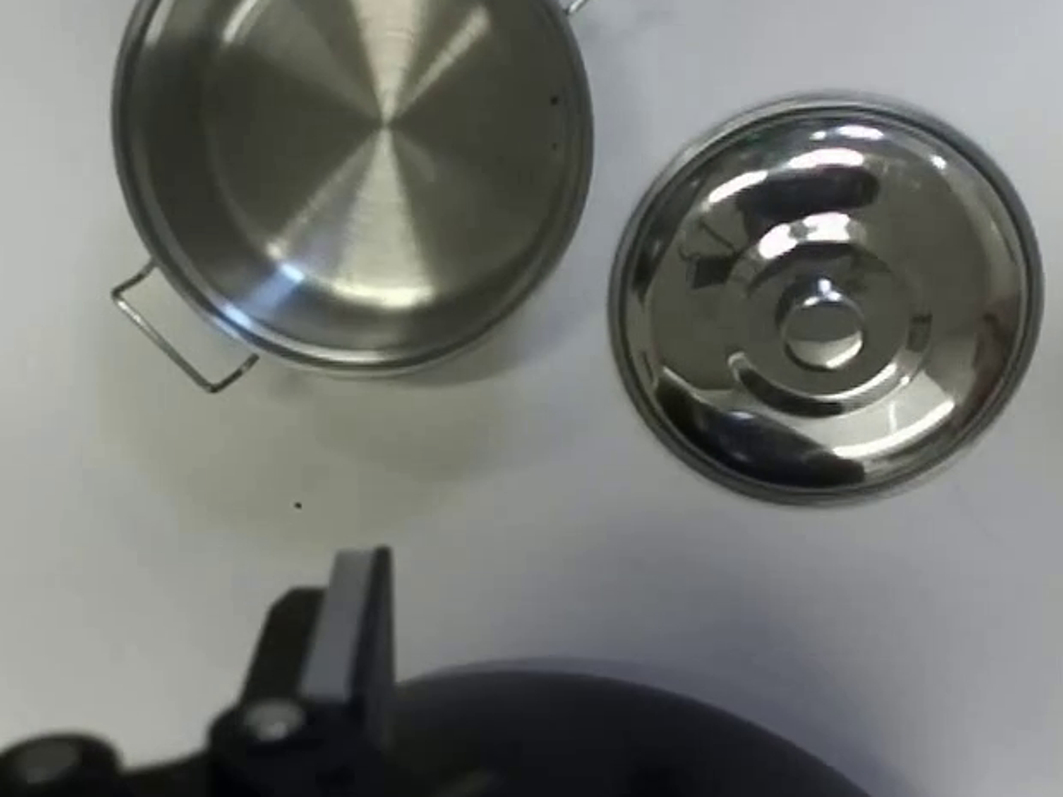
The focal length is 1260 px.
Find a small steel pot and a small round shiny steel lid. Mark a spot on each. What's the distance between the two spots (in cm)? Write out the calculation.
Small steel pot: pixel (352, 101), depth: about 29.0 cm
Small round shiny steel lid: pixel (825, 299), depth: about 28.4 cm
Difference across the image: about 11.7 cm
Depth difference = 29.0 - 28.4 = 0.6 cm
Total distance = sqrt(difference across the image^2 + depth difference^2) = sqrt(11.7^2 + 0.6^2) = 11.7 cm
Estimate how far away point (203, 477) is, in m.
0.33
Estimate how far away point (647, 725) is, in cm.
31.0
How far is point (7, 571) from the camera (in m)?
0.35
